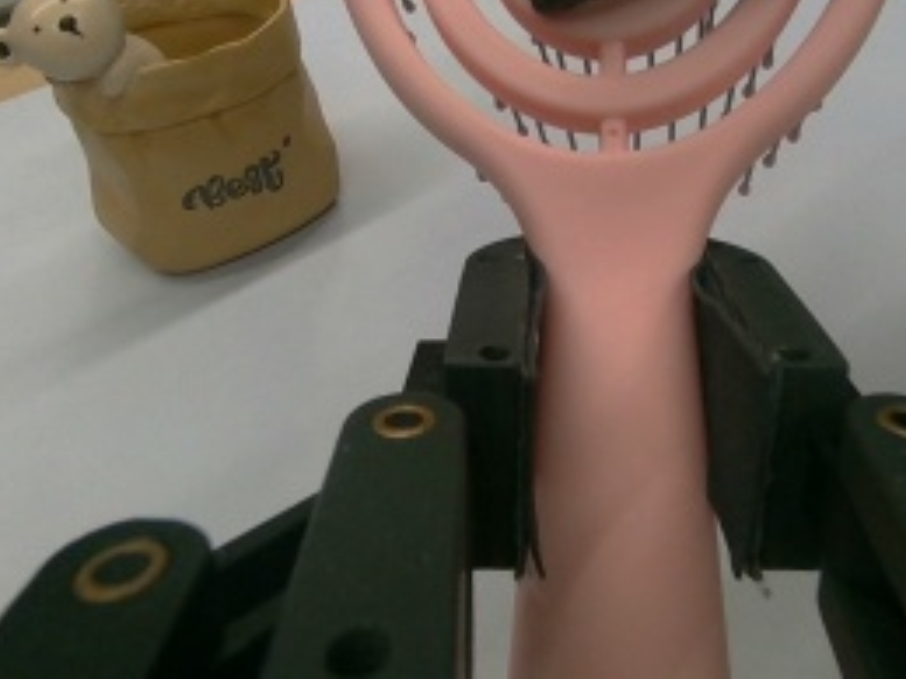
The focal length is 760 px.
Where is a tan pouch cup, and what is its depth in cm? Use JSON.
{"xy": [208, 145], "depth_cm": 23.4}
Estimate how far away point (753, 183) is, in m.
0.284
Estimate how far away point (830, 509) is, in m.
0.074
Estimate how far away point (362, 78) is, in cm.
35.2
